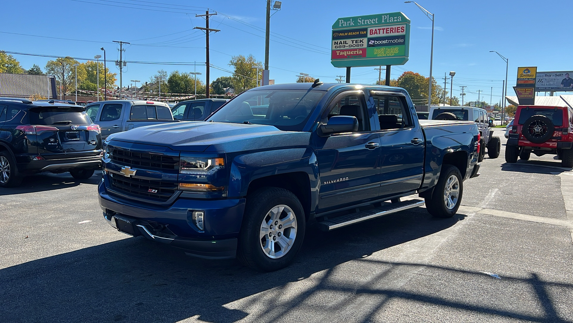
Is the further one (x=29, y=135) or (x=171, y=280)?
(x=29, y=135)

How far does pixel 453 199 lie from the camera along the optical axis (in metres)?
7.51

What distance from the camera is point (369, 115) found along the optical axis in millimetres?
5848

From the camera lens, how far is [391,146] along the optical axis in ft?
19.5

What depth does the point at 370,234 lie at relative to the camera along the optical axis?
6328 millimetres

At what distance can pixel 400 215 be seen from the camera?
7.71m

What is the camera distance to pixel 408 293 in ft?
13.8

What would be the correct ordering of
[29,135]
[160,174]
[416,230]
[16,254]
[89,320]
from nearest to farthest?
[89,320] → [160,174] → [16,254] → [416,230] → [29,135]

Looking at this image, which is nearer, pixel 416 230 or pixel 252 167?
pixel 252 167

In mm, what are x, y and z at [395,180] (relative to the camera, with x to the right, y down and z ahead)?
(1420, 245, 6105)

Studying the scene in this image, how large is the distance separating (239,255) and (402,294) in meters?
1.53

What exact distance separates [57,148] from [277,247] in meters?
6.57

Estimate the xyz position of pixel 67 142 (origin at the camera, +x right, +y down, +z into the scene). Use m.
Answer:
(-4.46, -0.39, 9.54)

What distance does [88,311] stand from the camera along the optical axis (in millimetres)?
3650

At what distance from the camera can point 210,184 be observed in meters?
4.11

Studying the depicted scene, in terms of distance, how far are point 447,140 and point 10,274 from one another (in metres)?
5.90

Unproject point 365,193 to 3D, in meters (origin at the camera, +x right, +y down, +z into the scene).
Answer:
(0.96, 0.39, 5.68)

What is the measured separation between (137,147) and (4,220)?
3491mm

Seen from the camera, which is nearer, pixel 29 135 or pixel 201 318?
pixel 201 318

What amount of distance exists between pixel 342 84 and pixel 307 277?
95.4 inches

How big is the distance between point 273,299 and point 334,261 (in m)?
1.26

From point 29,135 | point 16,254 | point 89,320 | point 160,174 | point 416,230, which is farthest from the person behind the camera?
point 29,135

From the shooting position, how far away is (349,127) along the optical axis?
507cm
